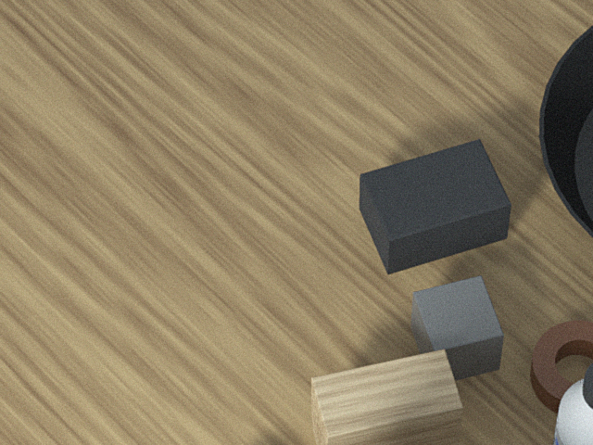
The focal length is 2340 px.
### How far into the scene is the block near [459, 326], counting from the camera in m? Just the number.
1.44

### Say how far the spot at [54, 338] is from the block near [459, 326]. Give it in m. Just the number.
0.26

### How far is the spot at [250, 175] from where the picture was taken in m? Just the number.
1.56

